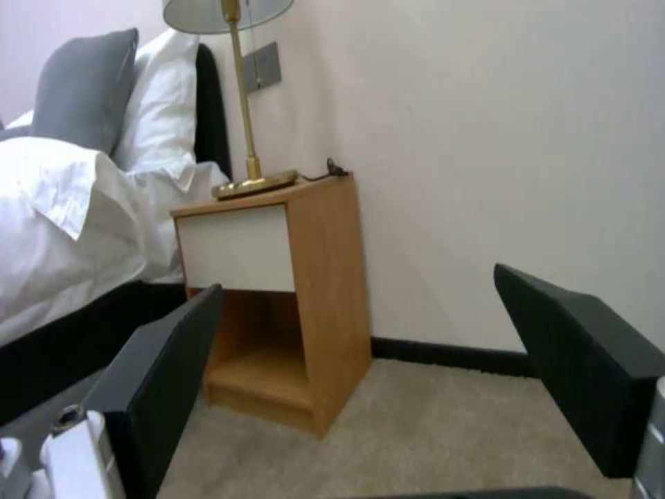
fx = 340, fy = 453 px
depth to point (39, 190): 68 centimetres
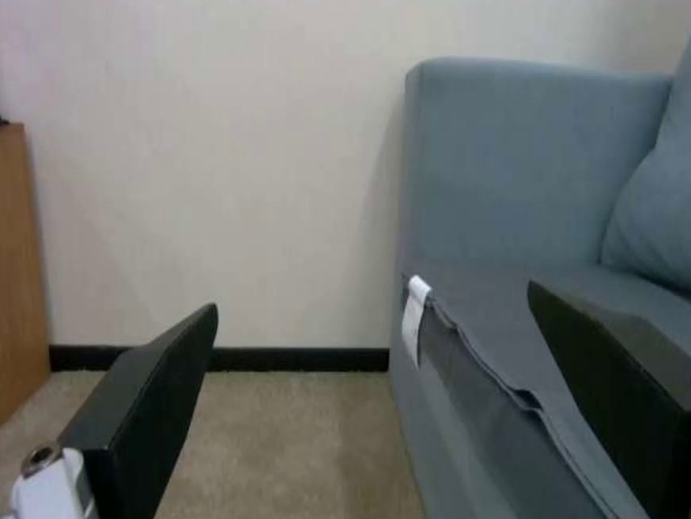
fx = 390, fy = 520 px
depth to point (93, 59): 82 centimetres
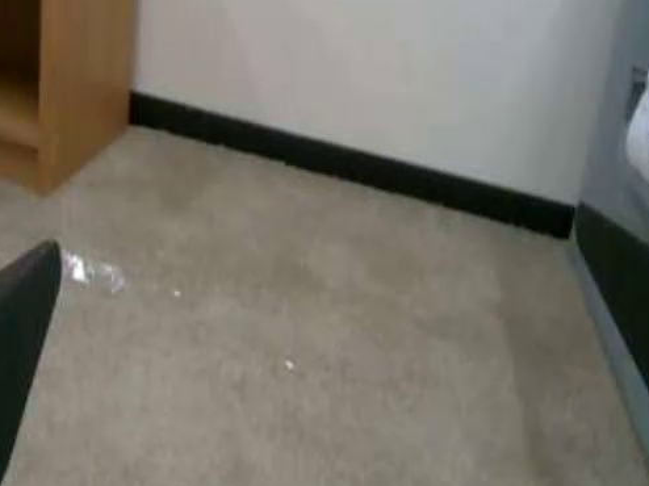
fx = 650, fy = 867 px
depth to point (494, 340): 88 centimetres
